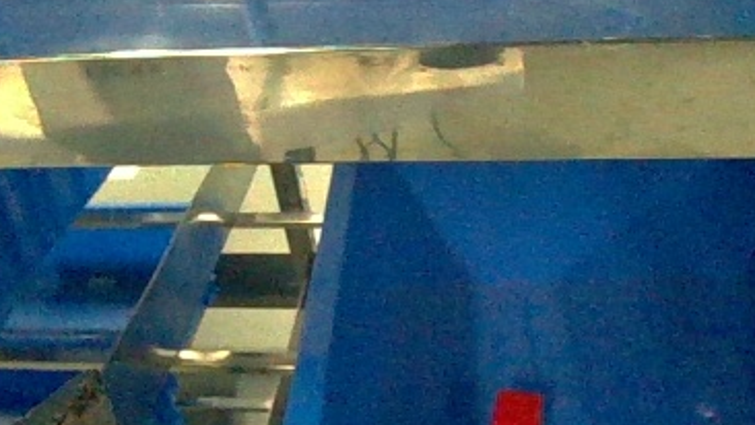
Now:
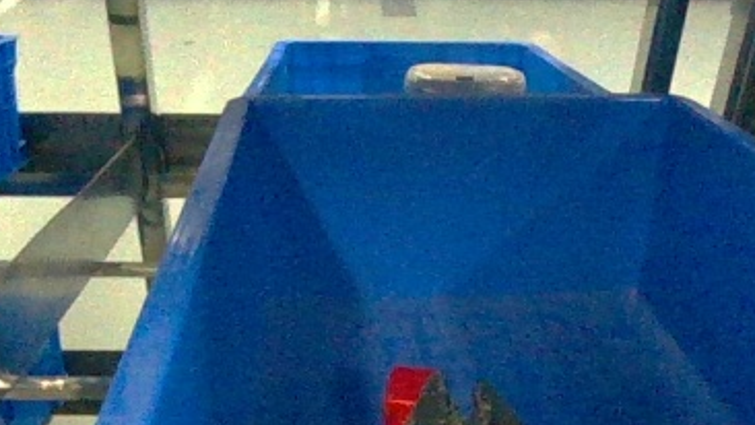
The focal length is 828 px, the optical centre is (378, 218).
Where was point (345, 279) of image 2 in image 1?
[458, 268]
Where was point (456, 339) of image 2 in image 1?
[562, 335]
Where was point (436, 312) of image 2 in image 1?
[543, 302]
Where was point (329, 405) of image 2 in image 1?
[443, 411]
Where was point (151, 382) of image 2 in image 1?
out of view
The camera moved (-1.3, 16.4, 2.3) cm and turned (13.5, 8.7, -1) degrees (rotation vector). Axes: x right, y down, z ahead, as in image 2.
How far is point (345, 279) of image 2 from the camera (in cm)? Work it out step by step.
Same point in image 1: (458, 268)
Lens distortion: small
Without the rotation = (458, 268) rotated by (-13.5, -8.7, 1) degrees = (329, 471)
Parallax in y = 471 − 279 = 192 px
Pixels from centre = 471 − 218 = 253 px
Depth = (focal length × move down − pixels from centre × move ahead) ÷ parallax = (828 × 16.4 − 253 × 2.3) ÷ 192 = (13579.2 − 581.9) ÷ 192 = 12997.3 ÷ 192 = 67.7 cm
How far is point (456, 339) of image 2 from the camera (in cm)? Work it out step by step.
Same point in image 1: (562, 335)
Lens distortion: small
Without the rotation = (562, 335) rotated by (-13.5, -8.7, 1) degrees = (436, 542)
Parallax in y = 542 − 339 = 203 px
Pixels from centre = 542 − 218 = 324 px
Depth = (focal length × move down − pixels from centre × move ahead) ÷ parallax = (828 × 16.4 − 324 × 2.3) ÷ 203 = (13579.2 − 745.2) ÷ 203 = 12834 ÷ 203 = 63.2 cm
